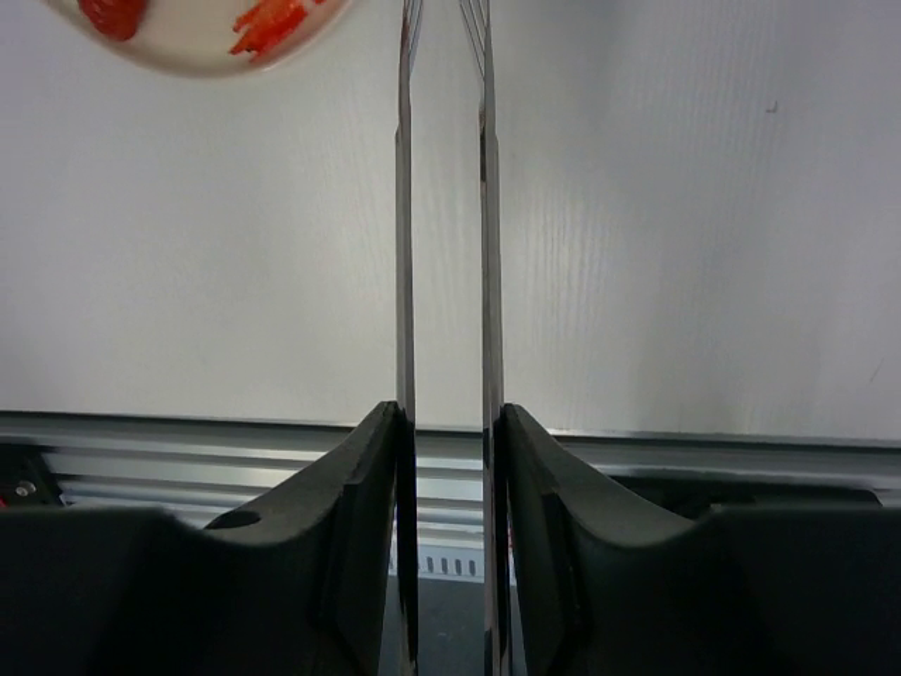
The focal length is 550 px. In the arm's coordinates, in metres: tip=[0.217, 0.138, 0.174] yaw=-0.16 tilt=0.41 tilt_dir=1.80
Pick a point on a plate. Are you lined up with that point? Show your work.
Plate: pixel (186, 38)
Where the gripper would land: (504, 233)
Gap right in the picture ≈ -0.154 m
Gap up in the picture ≈ 0.095 m
Picture right, in the arm's axes = (cos(yaw), sin(yaw)) = (cos(-0.16), sin(-0.16)) = (0.987, -0.159)
Picture up, in the arm's axes = (-sin(yaw), cos(yaw)) = (0.159, 0.987)
Move = gap right × picture right + gap up × picture up = -0.154 × (0.987, -0.159) + 0.095 × (0.159, 0.987) = (-0.137, 0.118) m
Target = tip + move = (0.217, 0.138) + (-0.137, 0.118) = (0.080, 0.256) m
Length of the move = √((-0.137)² + 0.118²) = 0.181 m
Lined up (within 0.02 m)? 0.181 ≥ 0.02, so no
